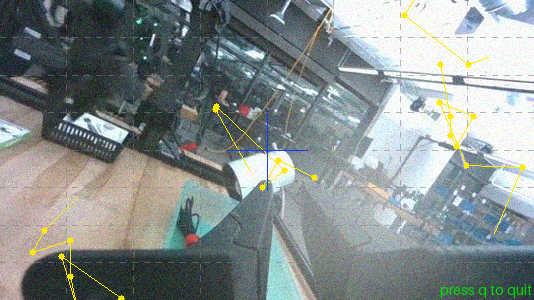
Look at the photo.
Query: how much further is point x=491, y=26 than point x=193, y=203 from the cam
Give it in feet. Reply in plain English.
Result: It's 6.7 ft deeper.
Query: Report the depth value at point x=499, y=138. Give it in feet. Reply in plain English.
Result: Estimated at 13.4 ft.
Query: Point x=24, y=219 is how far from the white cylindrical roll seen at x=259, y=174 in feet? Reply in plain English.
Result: Estimated: 1.3 ft.
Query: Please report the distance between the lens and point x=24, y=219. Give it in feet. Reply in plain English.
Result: That's 1.1 ft.
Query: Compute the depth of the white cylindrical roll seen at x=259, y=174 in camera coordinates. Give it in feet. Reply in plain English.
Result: It's roughly 2.0 ft from the lens.
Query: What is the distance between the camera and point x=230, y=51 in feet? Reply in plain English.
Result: Its depth is about 13.5 ft.
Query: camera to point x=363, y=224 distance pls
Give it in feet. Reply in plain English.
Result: 0.2 ft or so.
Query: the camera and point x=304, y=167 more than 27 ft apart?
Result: No
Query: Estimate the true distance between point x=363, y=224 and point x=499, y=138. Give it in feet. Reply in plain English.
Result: I get 17.6 ft.
